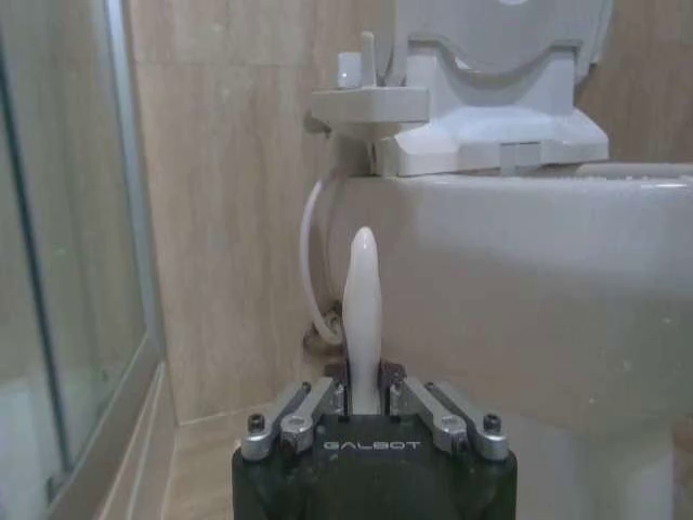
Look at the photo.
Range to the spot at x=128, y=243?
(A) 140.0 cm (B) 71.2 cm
(B)

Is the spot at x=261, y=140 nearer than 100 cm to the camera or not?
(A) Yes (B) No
(A)

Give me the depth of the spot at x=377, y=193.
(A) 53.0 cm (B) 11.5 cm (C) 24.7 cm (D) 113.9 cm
(A)

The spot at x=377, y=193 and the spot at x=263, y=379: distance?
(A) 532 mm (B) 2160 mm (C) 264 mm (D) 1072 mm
(A)

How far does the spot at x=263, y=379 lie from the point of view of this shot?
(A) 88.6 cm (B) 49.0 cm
(A)

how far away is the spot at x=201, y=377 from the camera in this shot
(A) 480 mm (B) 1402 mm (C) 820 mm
(C)

